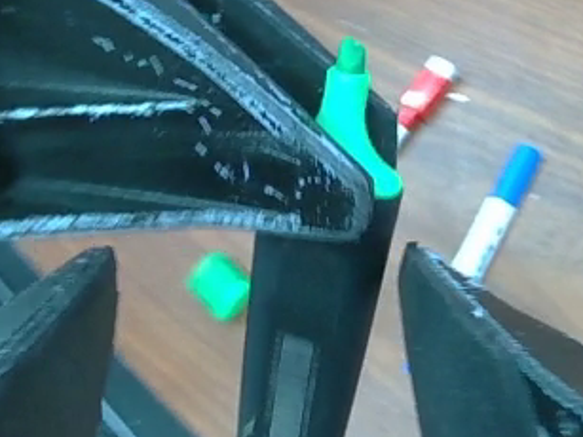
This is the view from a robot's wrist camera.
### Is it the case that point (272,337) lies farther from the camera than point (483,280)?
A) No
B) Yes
A

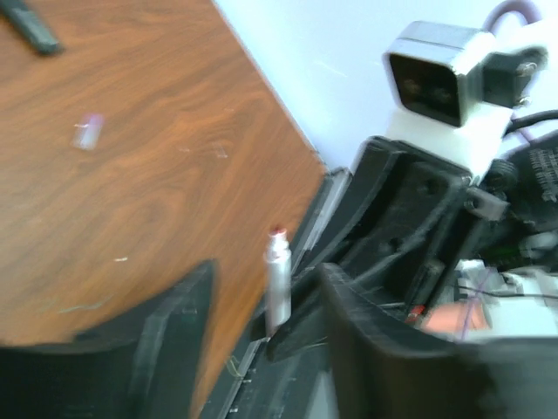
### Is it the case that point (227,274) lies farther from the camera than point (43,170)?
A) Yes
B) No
A

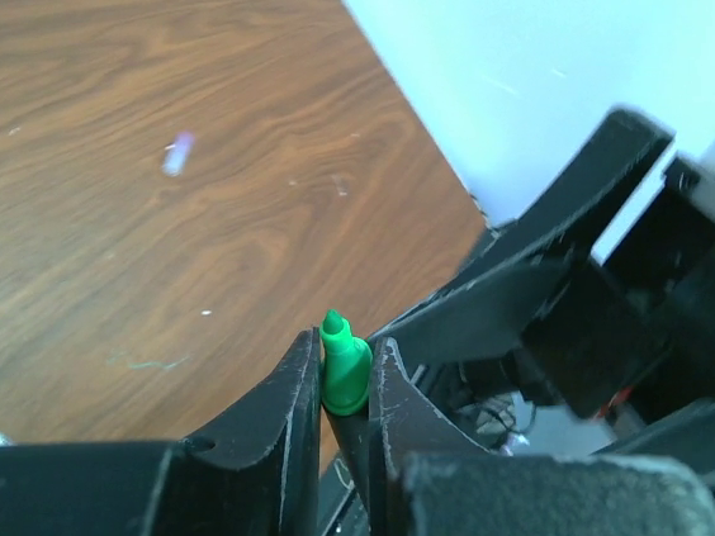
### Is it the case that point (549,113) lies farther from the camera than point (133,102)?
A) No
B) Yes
B

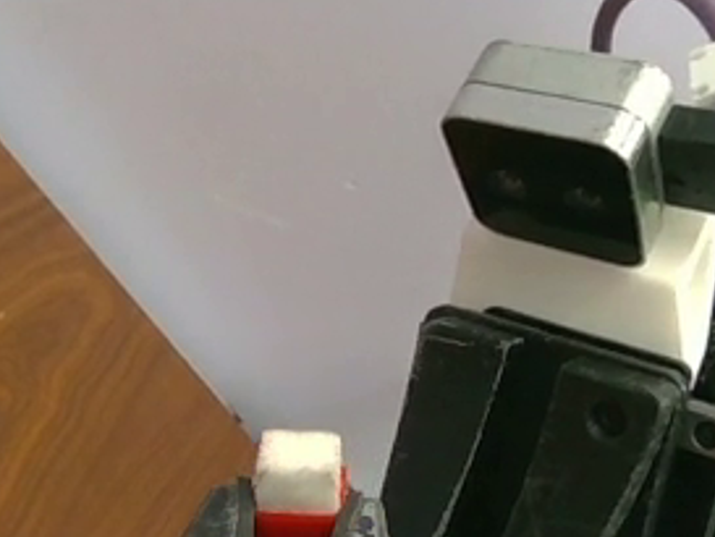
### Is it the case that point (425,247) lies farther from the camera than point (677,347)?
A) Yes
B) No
A

